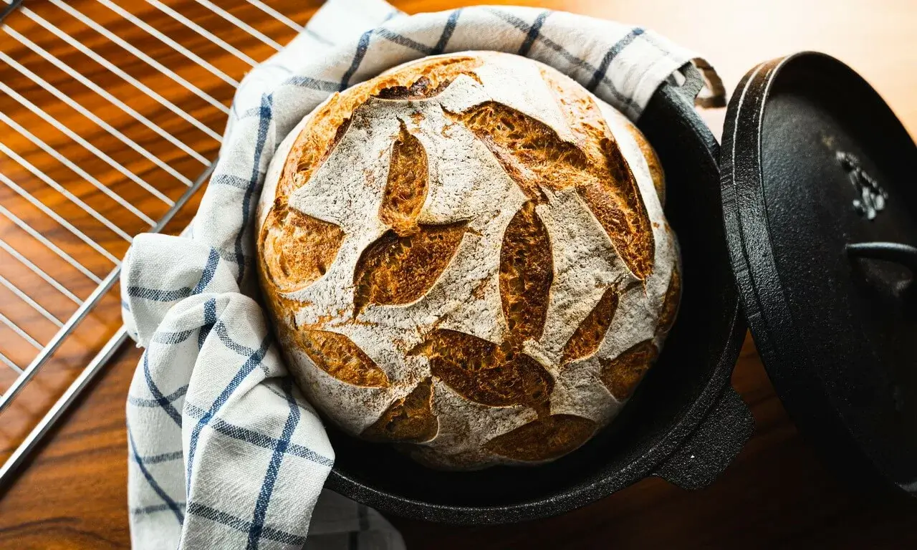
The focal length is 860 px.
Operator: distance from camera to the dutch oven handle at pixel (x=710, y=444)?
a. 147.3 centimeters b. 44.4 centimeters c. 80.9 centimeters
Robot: b.
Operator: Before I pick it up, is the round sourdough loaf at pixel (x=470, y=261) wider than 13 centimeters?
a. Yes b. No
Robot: a.
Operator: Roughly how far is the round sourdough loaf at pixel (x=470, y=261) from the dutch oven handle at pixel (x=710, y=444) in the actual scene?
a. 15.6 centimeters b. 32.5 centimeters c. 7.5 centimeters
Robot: a.
